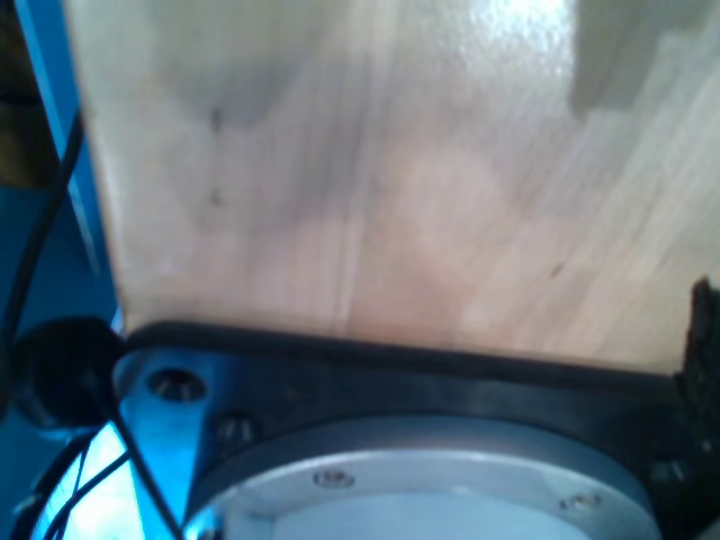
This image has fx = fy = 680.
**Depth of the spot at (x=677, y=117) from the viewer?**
97 mm

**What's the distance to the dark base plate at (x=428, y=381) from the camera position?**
135 mm

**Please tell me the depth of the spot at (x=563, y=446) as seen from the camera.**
143 mm

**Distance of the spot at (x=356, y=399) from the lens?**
139 mm

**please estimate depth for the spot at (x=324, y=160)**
104 mm

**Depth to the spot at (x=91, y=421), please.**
144 mm

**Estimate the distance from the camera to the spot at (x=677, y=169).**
103 mm

